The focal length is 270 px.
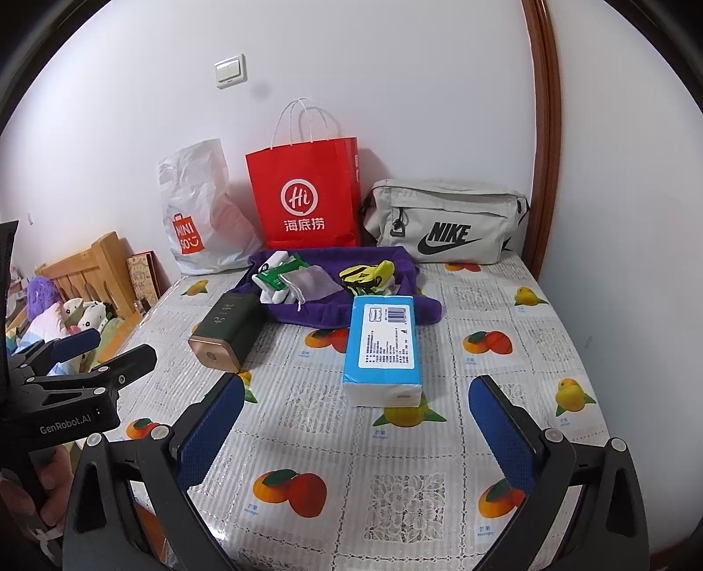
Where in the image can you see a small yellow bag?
(369, 273)

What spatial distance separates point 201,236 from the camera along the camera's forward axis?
532 millimetres

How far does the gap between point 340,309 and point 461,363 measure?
0.202m

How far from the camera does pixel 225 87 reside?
0.489m

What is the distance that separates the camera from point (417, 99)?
50.4 cm

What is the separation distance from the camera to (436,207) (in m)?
0.530

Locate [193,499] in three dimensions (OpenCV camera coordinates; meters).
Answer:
(-0.193, 0.237, 0.208)

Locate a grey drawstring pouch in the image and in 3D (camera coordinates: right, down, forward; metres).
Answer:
(309,283), at (-0.091, -0.029, 0.506)

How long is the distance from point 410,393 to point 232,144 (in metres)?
0.724

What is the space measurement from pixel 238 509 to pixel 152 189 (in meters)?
0.933

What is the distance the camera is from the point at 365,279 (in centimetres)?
45.0

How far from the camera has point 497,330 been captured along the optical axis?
405mm

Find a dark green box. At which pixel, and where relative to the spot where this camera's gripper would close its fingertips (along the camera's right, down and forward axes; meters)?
(226, 324), offset (-0.198, 0.003, 0.241)

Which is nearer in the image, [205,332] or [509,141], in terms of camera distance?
[205,332]

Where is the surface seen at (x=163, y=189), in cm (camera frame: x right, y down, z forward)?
(-44.7, -25.3, 46.8)

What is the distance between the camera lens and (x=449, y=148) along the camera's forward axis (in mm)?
569

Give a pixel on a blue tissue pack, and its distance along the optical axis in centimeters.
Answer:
(385, 338), 33.5 centimeters

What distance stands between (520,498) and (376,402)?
21.2 centimetres

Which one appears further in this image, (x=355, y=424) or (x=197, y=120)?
(x=197, y=120)

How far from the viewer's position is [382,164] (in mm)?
610

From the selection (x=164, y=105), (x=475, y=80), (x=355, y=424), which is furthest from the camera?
(x=164, y=105)
